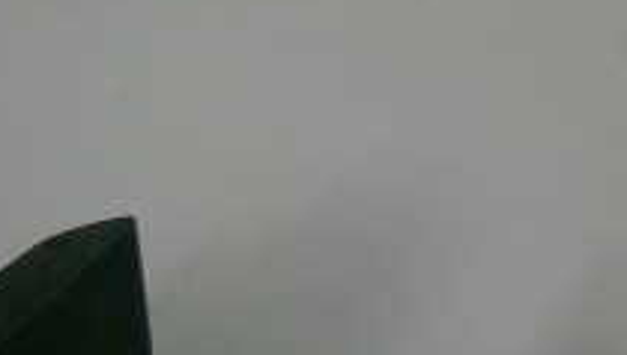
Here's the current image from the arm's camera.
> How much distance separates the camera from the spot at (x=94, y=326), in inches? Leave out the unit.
3.1
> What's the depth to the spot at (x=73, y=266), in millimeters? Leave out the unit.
78
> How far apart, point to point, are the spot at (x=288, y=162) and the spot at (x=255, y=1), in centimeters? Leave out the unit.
7.4
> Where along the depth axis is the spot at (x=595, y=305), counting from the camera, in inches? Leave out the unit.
6.0
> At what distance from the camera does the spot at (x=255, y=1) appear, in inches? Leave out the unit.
9.0
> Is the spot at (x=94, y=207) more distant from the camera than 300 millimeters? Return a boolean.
false
